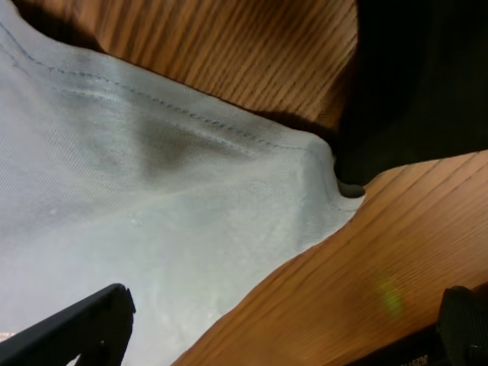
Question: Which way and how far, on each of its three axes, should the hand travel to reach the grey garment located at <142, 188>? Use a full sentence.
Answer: The three-part move needed to put the fingertips on the grey garment located at <142, 188> is 6.6 centimetres to the left, 0.6 centimetres up and 6.3 centimetres forward.

